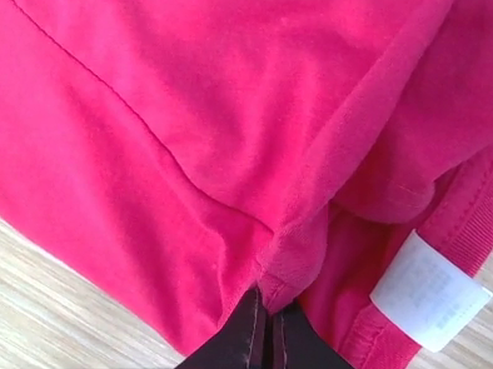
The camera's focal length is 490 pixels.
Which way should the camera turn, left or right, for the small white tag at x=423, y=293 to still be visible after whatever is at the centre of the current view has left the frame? Right.
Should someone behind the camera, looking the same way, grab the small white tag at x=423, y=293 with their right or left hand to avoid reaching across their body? Right.
